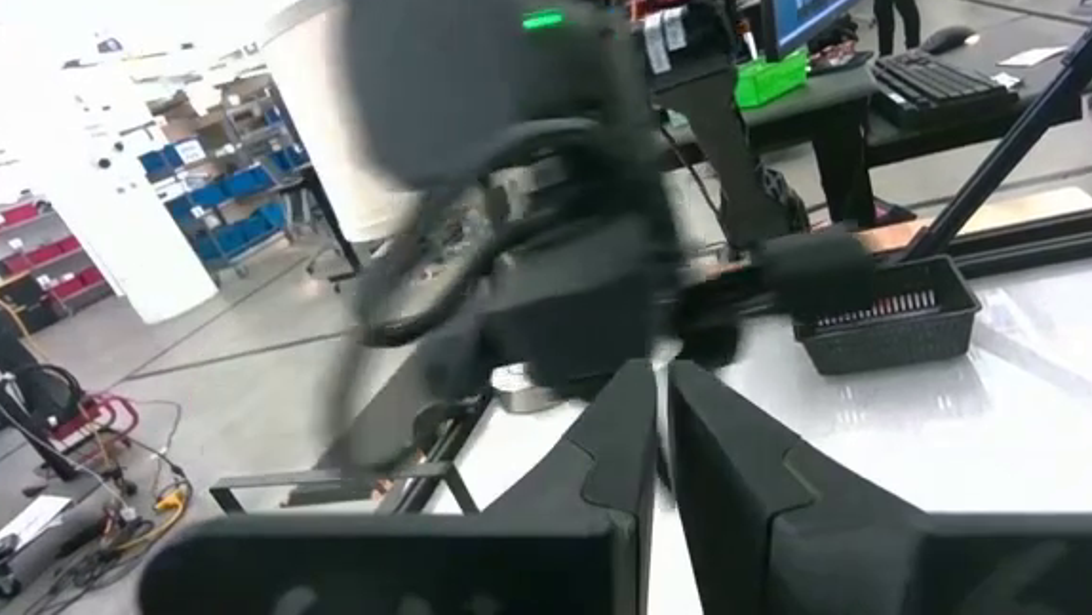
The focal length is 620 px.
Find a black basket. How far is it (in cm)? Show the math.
Location: (910, 330)
Endpoints: (796, 338), (976, 300)
Size in the image = sqrt((976 - 796)^2 + (338 - 300)^2) = 184 px
Actual size ≈ 15.8 cm
Distance = focal length * actual size / size in the image = 620 * 15.8 / 184 = 53.2 cm
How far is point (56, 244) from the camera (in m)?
4.64
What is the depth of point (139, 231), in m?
4.77
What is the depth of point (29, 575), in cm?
223.5
